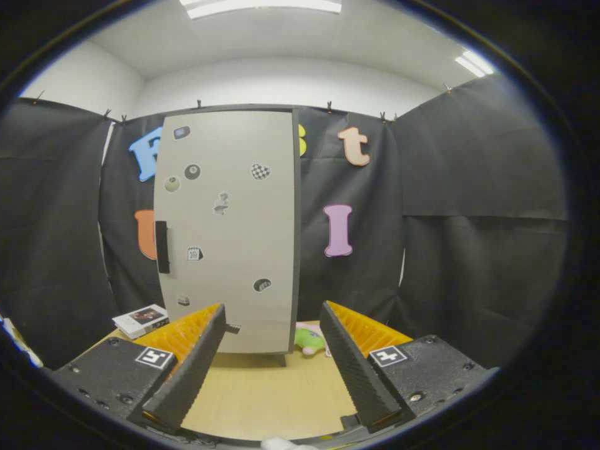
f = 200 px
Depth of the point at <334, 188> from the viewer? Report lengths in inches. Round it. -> around 44 inches
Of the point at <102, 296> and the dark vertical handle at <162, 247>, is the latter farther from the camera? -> no
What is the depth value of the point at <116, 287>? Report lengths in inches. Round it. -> around 31 inches
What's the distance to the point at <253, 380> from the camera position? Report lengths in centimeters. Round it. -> around 46 centimeters
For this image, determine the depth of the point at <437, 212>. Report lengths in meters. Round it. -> around 0.93 meters
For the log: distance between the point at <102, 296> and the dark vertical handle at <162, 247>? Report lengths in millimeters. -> around 881 millimeters
